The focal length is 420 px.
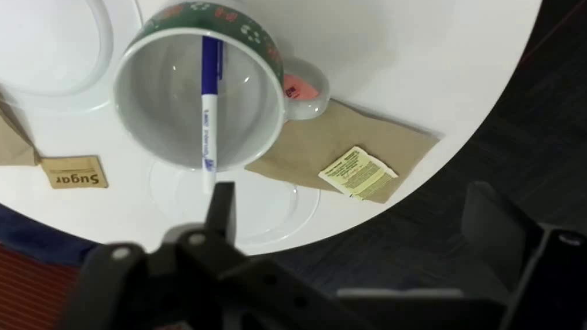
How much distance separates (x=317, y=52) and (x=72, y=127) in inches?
9.91

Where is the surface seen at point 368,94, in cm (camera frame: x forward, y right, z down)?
(39.0, 6.8, -6.5)

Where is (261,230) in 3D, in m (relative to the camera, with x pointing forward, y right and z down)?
(0.512, -0.038, 0.078)

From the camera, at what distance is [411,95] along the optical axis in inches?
15.48

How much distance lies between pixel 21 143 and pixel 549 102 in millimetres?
1388

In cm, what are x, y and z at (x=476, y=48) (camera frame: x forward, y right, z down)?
(36.3, 15.3, -9.8)

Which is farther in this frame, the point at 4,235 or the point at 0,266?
the point at 0,266

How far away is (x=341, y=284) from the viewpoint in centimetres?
193.8

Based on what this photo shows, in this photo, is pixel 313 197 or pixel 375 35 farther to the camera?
pixel 313 197

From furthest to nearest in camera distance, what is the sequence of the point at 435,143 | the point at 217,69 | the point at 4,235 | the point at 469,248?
the point at 469,248 > the point at 4,235 > the point at 435,143 > the point at 217,69

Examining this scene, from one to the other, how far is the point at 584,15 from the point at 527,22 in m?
1.00

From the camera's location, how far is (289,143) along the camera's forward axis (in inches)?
16.44

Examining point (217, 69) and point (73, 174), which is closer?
point (217, 69)

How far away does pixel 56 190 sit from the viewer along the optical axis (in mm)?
467

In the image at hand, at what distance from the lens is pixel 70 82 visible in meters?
0.37

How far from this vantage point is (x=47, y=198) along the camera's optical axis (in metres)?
0.47

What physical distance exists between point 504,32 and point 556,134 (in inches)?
48.85

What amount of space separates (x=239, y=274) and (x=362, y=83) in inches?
12.34

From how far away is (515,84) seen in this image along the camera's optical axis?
1.27m

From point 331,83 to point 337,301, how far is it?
31.1cm

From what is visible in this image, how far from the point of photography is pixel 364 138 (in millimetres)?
422

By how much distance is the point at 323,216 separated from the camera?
1.650 feet

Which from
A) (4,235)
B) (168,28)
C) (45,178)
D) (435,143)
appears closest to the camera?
(168,28)
